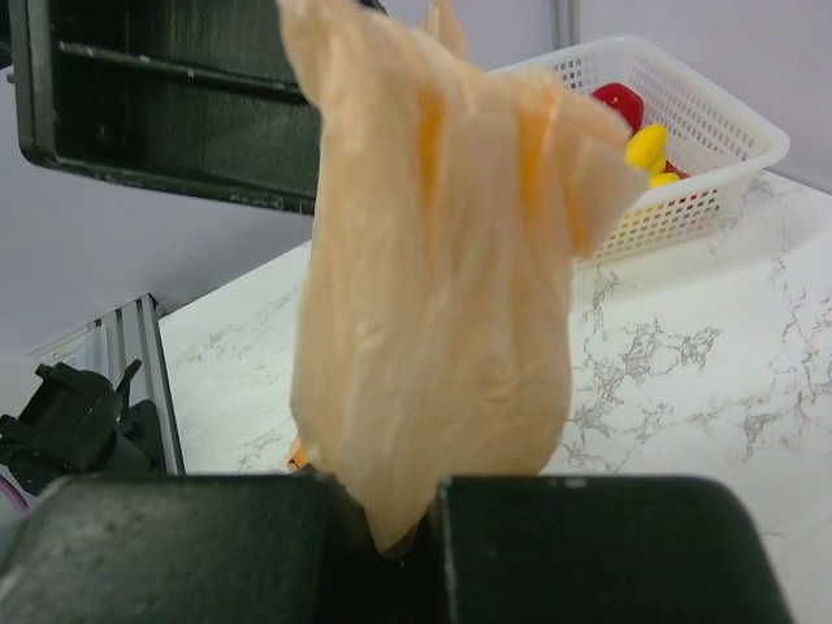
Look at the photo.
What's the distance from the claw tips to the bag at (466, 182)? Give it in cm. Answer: 8.5 centimetres
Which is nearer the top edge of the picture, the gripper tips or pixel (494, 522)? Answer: the gripper tips
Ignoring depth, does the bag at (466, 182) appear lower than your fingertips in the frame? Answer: no
